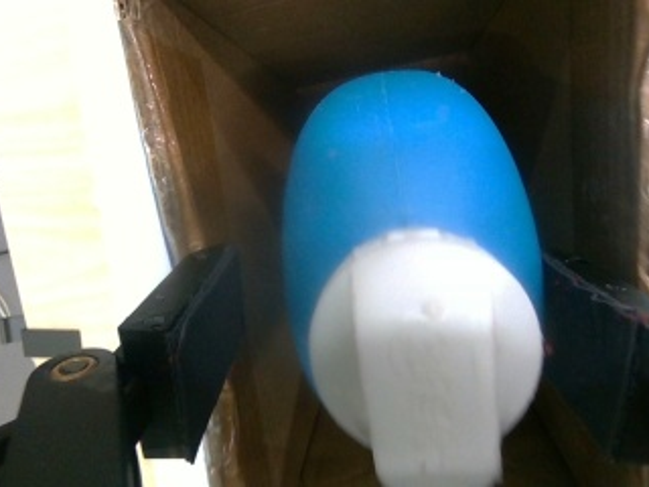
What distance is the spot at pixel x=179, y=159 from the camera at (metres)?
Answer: around 0.099 metres
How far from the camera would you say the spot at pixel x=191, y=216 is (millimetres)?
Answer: around 86 millimetres
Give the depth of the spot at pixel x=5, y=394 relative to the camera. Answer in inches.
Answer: around 44.9 inches
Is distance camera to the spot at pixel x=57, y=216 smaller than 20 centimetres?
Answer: nope
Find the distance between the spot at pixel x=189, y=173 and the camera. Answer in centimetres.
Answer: around 10.3 centimetres
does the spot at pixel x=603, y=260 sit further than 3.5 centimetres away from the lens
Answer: yep
